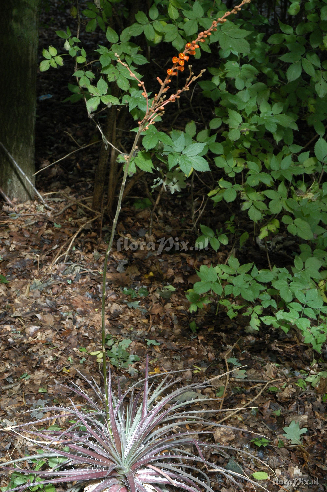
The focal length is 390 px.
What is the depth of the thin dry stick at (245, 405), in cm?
227.9
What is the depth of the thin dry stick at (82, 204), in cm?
366.3
